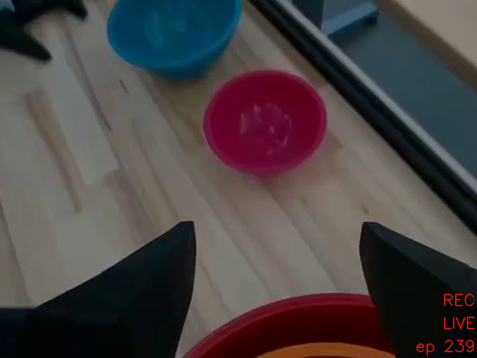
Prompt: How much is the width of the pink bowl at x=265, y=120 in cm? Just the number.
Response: 11.7

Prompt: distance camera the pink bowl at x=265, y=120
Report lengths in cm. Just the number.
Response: 37.7

